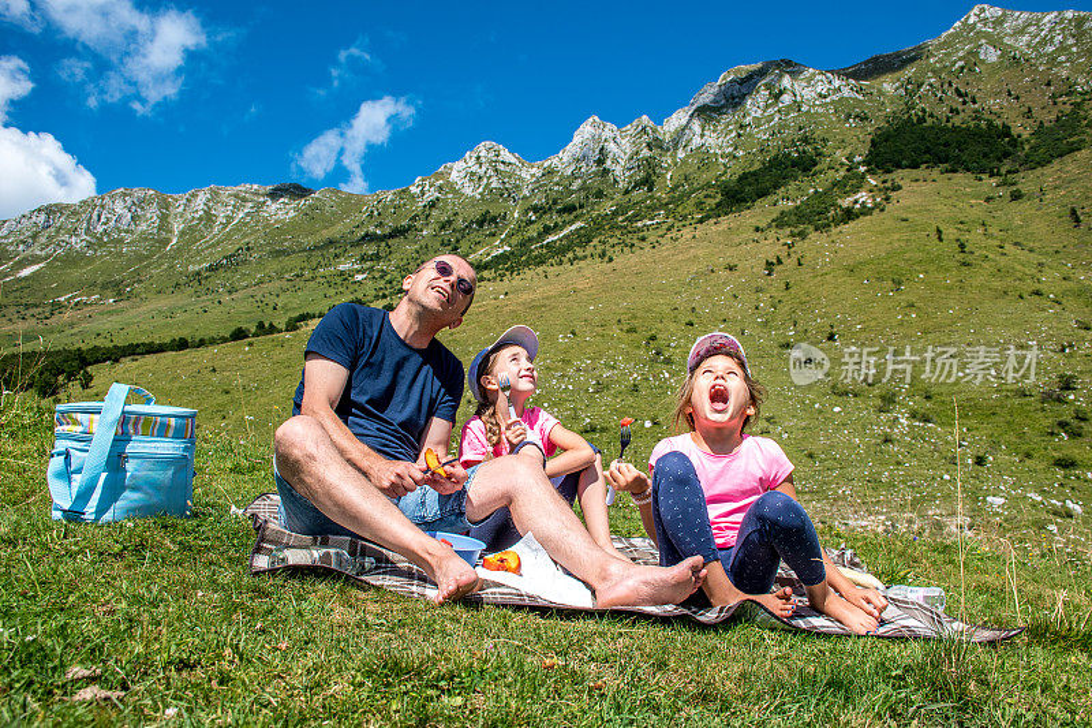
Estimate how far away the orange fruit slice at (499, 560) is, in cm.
357.8
